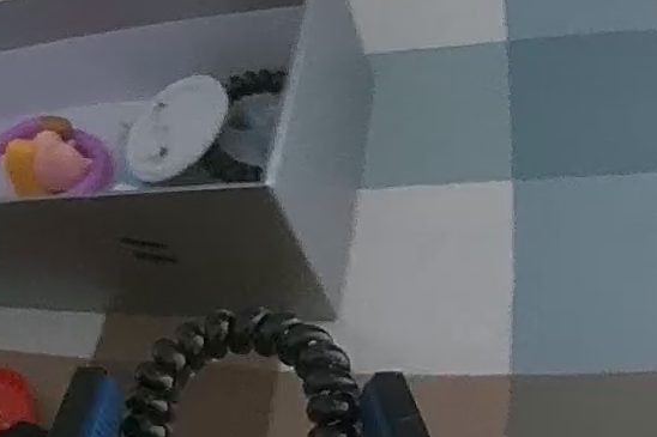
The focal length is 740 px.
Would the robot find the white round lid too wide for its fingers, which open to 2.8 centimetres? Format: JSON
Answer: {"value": true}
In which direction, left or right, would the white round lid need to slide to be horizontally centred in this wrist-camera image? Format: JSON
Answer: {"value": "right"}
